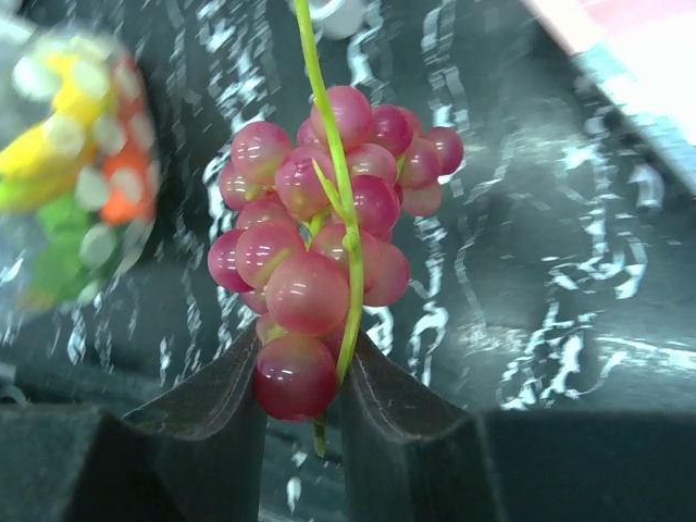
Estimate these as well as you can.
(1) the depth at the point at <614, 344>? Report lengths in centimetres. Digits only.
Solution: 29.7
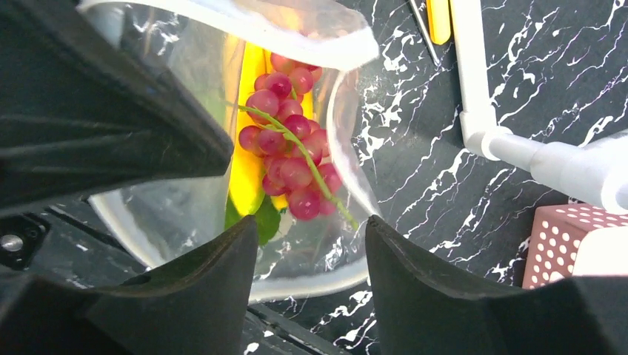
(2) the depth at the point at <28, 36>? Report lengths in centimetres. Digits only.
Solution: 6.8
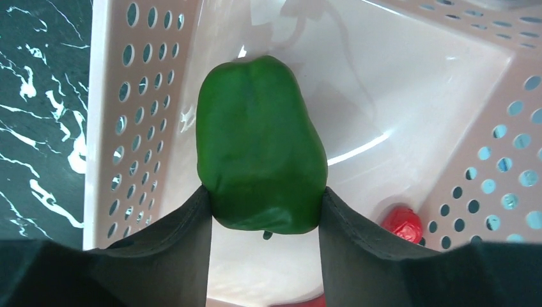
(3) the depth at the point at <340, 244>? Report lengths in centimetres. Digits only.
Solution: 9.3
